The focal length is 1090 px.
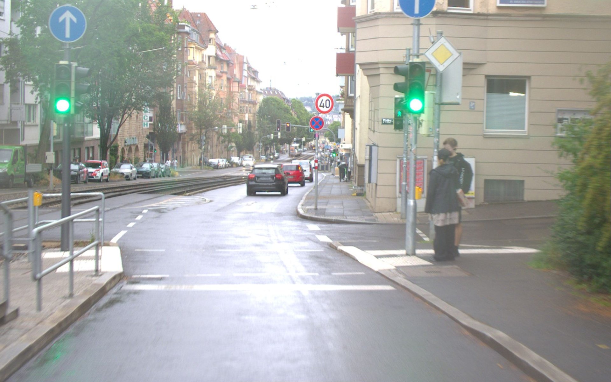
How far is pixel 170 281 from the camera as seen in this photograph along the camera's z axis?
13827mm

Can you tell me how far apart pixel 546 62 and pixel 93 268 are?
682 inches

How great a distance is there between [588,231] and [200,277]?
5.00 m

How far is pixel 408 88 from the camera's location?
29.0 m

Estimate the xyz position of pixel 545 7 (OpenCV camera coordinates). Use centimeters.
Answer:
(638, -468, 2870)

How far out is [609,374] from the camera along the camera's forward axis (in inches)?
292

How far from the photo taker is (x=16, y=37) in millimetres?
61315

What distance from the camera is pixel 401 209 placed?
29153 millimetres

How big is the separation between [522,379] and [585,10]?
73.4 ft

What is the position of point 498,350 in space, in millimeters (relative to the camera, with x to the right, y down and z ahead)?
(1592, 1326, 8917)

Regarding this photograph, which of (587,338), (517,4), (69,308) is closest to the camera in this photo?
(587,338)

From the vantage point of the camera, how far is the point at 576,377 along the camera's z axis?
24.2 feet

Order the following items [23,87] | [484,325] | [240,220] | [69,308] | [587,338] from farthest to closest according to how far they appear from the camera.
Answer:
[23,87] → [240,220] → [69,308] → [484,325] → [587,338]

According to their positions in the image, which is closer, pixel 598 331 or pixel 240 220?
pixel 598 331

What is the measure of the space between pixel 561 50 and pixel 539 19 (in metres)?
1.02

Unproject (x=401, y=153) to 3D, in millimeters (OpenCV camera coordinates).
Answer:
(2622, -896, 29150)

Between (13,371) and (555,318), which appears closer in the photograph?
(13,371)

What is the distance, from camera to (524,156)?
29.0 meters

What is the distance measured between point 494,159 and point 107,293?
1851 centimetres

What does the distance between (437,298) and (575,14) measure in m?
18.3

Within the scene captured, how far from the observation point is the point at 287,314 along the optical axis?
1101 cm

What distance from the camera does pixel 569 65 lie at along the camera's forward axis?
28788 millimetres

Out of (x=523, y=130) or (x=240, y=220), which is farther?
(x=523, y=130)
